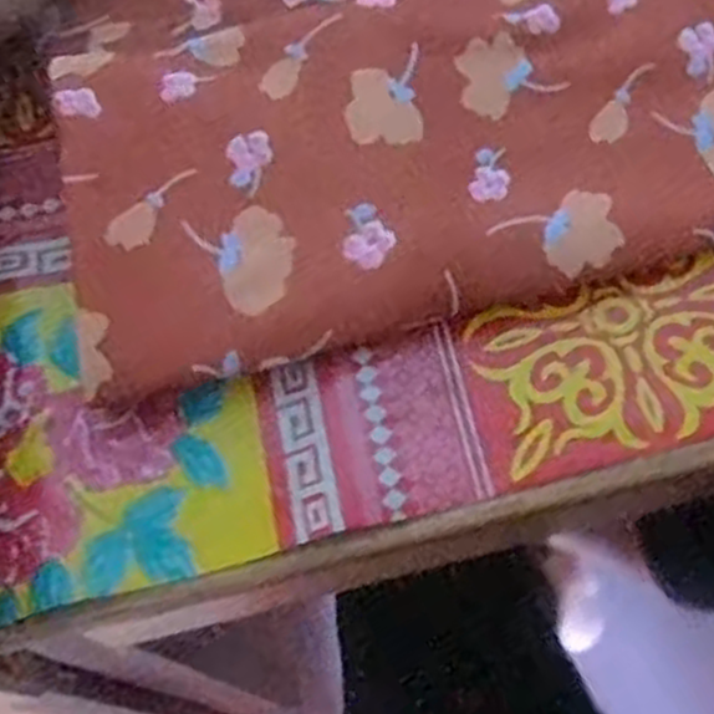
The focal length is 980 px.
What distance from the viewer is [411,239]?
0.266 m

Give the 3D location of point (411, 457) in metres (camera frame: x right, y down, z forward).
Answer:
(0.015, 0.026, 0.261)

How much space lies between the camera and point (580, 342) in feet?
0.880

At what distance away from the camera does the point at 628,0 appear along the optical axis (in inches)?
11.62

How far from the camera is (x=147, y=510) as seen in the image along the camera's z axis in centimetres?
26.9

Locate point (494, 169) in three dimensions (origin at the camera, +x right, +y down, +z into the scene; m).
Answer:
(0.040, -0.054, 0.278)

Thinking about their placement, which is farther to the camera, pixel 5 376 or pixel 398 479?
pixel 5 376

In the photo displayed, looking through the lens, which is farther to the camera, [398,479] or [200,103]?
[200,103]

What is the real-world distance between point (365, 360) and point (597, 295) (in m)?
0.069

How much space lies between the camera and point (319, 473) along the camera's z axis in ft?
0.865

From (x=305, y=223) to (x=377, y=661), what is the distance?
14.18 inches

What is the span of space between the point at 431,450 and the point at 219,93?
12.1cm

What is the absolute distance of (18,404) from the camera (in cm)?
28.4

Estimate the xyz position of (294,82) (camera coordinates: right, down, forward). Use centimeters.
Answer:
(-1.8, -8.1, 28.8)

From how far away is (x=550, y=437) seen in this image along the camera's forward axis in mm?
258

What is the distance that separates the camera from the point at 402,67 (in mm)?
286

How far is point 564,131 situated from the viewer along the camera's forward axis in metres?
0.284

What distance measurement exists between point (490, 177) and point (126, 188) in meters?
0.102

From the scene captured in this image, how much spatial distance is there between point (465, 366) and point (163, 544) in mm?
91

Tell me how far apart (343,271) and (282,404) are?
0.041 metres
